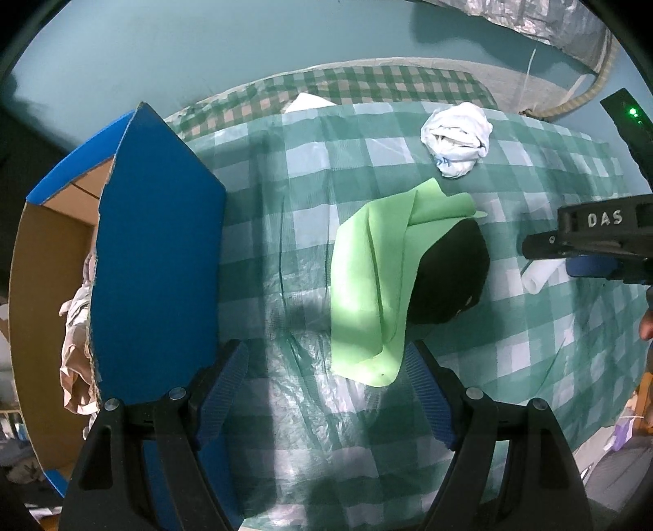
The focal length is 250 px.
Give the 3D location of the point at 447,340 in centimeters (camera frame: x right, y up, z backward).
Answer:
(8.6, -4.6, -15.7)

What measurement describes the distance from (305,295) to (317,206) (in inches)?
2.63

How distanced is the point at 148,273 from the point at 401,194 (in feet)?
0.514

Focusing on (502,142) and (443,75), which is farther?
(443,75)

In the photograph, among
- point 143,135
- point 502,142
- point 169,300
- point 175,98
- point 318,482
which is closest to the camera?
point 143,135

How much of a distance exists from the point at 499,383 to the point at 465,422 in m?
0.133

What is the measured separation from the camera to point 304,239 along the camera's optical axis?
0.583 ft

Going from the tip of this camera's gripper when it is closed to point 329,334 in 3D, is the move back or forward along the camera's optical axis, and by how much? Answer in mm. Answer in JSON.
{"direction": "forward", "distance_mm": 35}

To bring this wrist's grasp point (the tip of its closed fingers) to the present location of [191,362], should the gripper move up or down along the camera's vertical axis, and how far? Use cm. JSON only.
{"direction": "down", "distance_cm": 1.8}

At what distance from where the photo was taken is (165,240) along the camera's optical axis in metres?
0.115

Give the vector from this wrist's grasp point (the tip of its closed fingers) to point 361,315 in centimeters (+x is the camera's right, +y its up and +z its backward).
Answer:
(2.3, 1.0, -2.2)

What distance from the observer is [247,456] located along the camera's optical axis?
15.4cm

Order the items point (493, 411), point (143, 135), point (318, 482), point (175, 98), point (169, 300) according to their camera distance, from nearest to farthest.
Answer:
point (493, 411)
point (143, 135)
point (169, 300)
point (318, 482)
point (175, 98)

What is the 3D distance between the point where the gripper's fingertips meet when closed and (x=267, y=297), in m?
0.062

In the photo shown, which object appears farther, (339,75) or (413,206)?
(339,75)

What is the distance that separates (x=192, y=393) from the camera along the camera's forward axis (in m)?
0.070

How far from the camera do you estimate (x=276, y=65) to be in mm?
532

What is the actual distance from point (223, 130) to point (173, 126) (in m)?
0.652

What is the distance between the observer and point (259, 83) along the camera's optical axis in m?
0.576

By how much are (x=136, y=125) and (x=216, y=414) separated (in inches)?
5.22

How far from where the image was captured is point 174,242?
0.124 m

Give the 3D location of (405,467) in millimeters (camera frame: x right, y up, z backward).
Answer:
(61, -146, -142)

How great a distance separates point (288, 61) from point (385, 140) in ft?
2.072

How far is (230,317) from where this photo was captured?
0.570 feet

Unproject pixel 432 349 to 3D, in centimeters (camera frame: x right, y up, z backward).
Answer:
(7.5, -5.2, -15.7)

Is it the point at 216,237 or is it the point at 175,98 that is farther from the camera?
the point at 175,98

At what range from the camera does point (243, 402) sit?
162 mm
